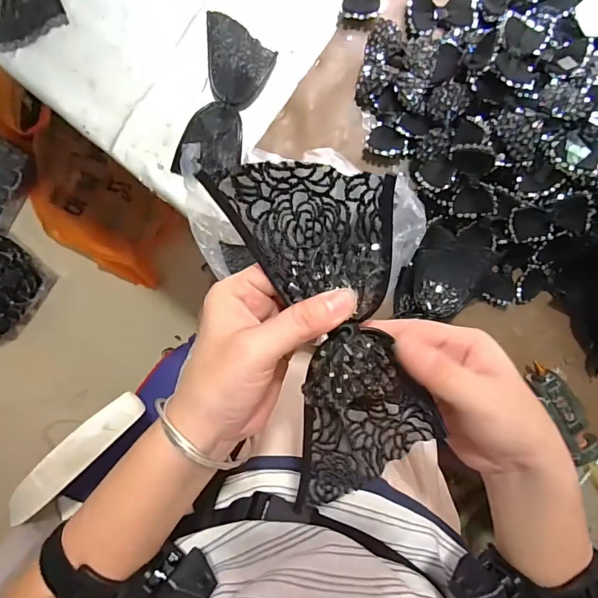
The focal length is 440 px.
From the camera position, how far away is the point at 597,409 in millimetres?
641

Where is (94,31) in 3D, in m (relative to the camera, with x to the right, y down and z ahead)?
(-0.260, -0.340, 0.598)

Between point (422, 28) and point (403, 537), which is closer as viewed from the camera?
point (403, 537)

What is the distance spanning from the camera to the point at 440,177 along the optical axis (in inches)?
20.95

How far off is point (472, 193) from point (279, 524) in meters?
0.432

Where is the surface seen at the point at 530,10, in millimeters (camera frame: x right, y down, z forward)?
(298, -366, 568)

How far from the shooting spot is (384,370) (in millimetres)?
256

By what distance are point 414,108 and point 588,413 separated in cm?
52.3

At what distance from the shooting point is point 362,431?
0.895 feet

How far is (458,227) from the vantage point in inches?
22.57

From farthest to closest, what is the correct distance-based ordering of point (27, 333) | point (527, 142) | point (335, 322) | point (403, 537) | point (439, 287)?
point (27, 333) → point (439, 287) → point (527, 142) → point (403, 537) → point (335, 322)

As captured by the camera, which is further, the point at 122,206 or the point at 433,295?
the point at 122,206

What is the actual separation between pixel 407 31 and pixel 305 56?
13.3cm

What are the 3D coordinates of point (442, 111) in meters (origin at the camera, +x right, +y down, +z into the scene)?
(0.178, -0.227, 0.542)

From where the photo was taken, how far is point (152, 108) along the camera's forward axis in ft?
1.993

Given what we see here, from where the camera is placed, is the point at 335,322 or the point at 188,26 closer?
the point at 335,322

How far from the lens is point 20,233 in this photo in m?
1.293

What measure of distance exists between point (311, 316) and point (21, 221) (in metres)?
1.331

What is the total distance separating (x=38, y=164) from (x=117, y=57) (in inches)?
29.55

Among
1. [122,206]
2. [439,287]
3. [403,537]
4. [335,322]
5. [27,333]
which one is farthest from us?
[27,333]

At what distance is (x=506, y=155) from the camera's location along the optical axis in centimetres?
50.0

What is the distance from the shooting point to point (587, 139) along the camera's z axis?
48.5 centimetres

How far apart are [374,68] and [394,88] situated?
38 millimetres
